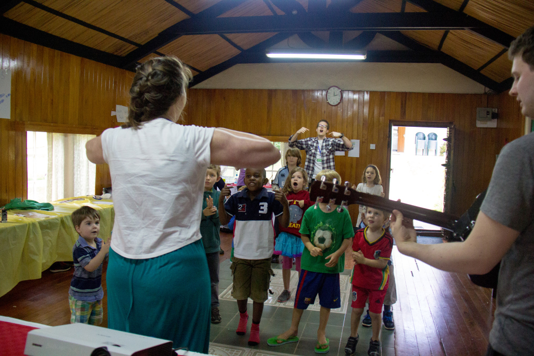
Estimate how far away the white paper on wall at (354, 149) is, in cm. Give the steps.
Opposite edges: (354, 139), (353, 157)
Actual size: about 37.4 cm
Size in pixels = sqrt((354 - 353)^2 + (157 - 139)^2) = 18 px
Focal length: about 380 px
Depth = focal length * actual size / size in pixels = 380 * 37.4 / 18 = 789.6 cm
